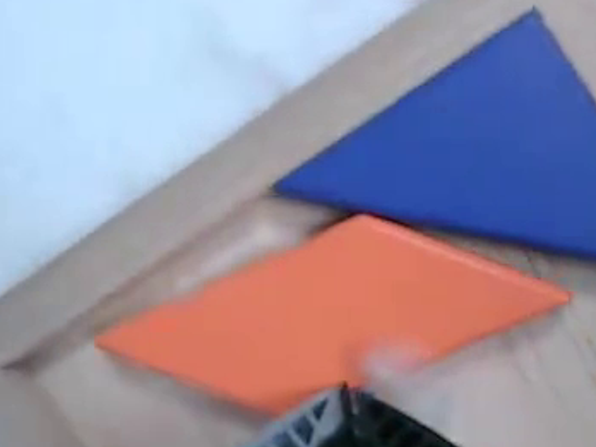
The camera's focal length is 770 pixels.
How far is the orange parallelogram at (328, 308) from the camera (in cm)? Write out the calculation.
Actual size ≈ 2.4 cm
Endpoints: (301, 244), (361, 384)
Size in pixels = √((361 − 301)² + (384 − 244)²) = 152 px
Depth = focal length × actual size ÷ size in pixels = 770 × 2.4 ÷ 152 = 12.2 cm
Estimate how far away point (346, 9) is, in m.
0.122
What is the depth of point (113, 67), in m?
0.125
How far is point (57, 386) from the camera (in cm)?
12.8
